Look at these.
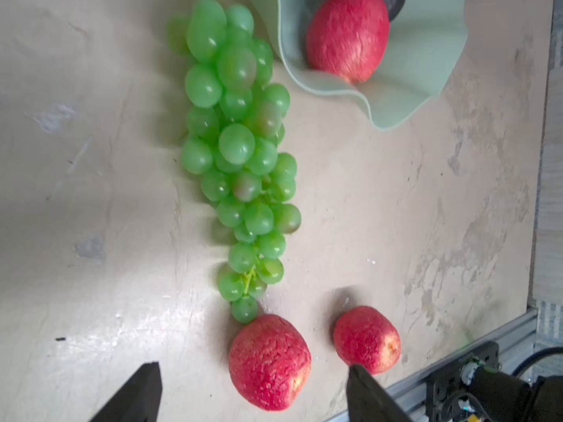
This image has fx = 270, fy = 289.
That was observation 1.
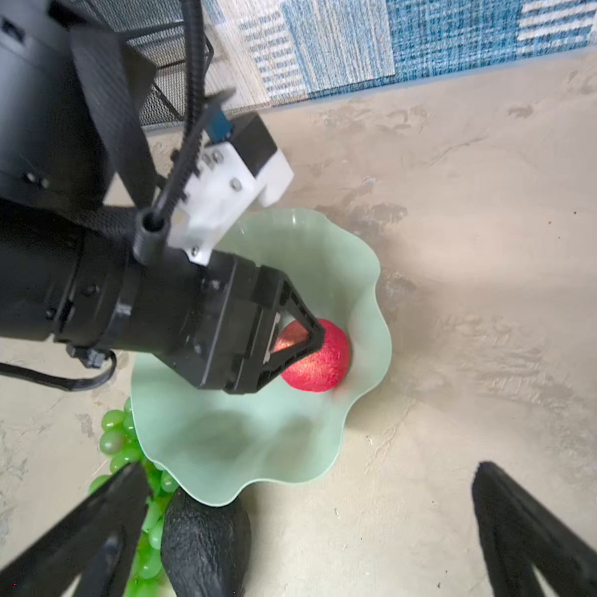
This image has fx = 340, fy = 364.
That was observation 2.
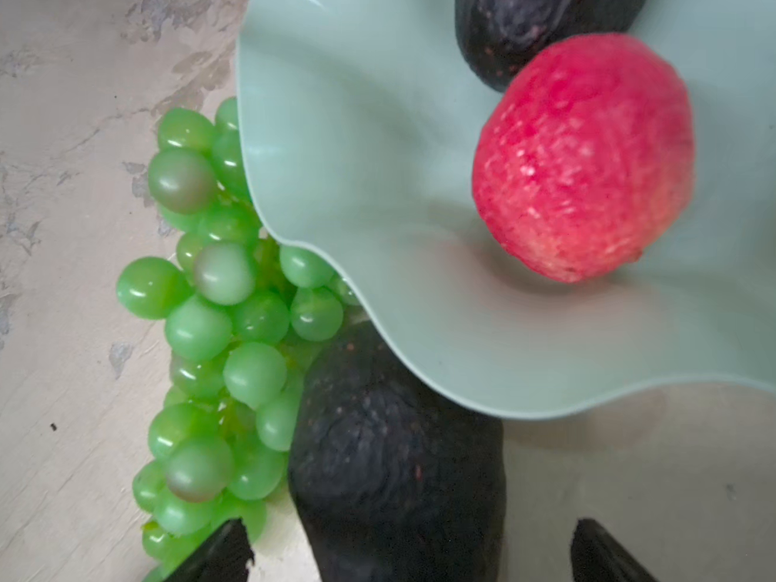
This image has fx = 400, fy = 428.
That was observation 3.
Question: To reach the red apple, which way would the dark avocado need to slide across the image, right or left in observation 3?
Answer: Right.

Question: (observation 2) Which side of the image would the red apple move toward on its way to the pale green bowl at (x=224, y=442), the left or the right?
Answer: Left.

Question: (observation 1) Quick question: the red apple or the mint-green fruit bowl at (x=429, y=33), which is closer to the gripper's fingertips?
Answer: The red apple.

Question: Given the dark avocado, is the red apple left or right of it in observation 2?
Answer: Right.

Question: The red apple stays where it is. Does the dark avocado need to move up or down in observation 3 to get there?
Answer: Up.

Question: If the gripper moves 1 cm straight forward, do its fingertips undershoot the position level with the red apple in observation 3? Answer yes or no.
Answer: Yes.

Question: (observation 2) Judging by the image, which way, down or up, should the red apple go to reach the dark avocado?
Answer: Down.

